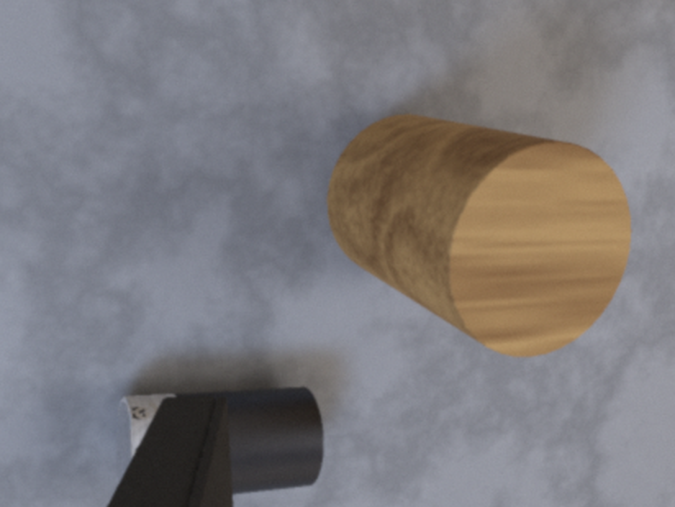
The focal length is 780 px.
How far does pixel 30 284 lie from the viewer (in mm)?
238

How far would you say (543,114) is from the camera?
295mm

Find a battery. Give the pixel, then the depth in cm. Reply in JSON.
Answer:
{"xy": [258, 435], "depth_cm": 24.7}

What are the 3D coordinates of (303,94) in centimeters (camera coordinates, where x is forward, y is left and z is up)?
(25.7, 1.1, 5.3)

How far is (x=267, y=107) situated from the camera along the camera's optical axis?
0.253 m

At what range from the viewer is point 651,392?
0.355 m

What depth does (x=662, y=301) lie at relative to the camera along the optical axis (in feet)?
1.128

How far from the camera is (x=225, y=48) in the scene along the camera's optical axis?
243mm

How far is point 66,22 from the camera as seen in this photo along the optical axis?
0.224m

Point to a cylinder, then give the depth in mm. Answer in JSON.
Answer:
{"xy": [484, 227], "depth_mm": 198}

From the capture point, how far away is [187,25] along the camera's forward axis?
23.7 centimetres
